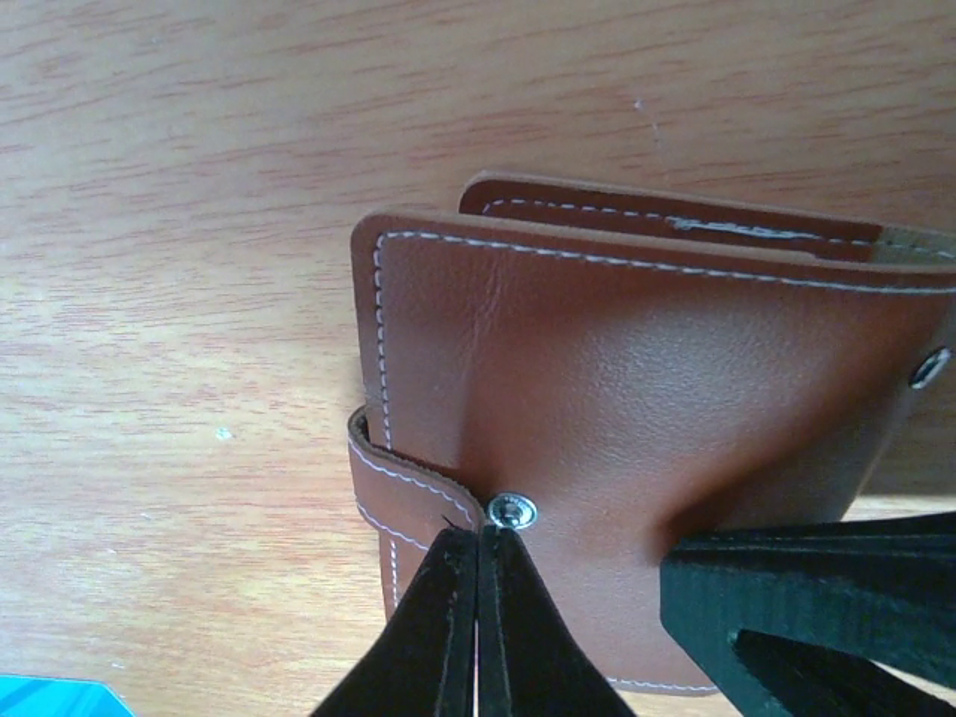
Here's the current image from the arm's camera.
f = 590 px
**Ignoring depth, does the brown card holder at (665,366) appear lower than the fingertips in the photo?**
No.

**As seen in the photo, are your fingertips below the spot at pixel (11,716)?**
No.

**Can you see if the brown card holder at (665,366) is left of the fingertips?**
No.

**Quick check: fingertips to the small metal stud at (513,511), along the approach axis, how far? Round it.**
Approximately 0.01 m.

